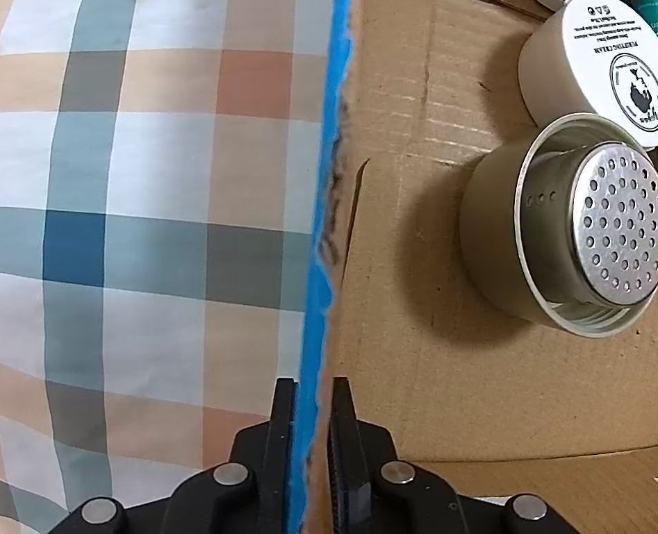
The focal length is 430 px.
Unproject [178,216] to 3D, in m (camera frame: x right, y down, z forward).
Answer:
(-0.059, -0.020, 0.161)

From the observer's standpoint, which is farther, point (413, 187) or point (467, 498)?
point (413, 187)

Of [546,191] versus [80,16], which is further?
[80,16]

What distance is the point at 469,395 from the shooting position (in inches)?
6.54

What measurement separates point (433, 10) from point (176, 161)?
0.128 metres

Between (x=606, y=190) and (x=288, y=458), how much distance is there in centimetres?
11.0

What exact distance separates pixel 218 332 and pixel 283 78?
0.106 metres

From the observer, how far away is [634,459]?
0.532ft

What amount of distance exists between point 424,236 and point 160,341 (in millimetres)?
114

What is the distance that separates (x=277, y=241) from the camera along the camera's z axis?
16.5 centimetres

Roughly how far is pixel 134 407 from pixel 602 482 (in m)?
0.212

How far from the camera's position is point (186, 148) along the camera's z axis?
16.0 centimetres

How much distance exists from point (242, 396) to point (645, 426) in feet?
0.693

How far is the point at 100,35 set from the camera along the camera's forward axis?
15.3 cm

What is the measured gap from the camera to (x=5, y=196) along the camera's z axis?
15.4cm

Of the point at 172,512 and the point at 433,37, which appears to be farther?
the point at 433,37

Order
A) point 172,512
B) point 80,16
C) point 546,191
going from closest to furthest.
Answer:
point 172,512, point 546,191, point 80,16

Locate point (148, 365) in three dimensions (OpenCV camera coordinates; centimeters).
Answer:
(-7.5, 4.1, 16.4)

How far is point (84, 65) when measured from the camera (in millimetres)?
154

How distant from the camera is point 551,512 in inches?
2.41

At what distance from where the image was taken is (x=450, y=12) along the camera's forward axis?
0.159 meters

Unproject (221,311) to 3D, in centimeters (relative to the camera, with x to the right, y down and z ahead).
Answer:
(-4.3, 1.8, 16.5)

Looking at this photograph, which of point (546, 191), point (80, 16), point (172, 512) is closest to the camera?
point (172, 512)
